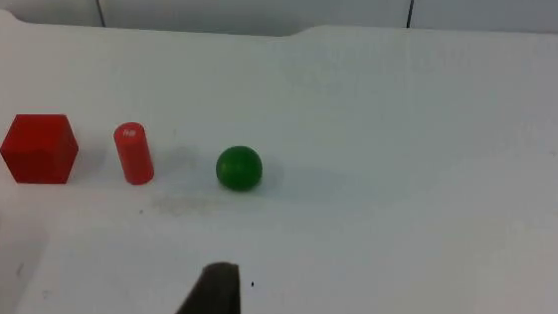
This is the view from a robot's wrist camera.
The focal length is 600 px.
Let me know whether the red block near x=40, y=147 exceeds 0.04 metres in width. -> yes
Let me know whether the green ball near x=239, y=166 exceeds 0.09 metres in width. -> no
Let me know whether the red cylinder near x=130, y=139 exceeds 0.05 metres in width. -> no
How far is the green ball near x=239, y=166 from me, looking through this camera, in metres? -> 0.564 metres.
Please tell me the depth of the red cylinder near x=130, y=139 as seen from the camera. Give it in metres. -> The red cylinder near x=130, y=139 sits about 0.556 metres away.
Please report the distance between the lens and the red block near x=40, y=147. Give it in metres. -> It's roughly 0.565 metres from the lens.
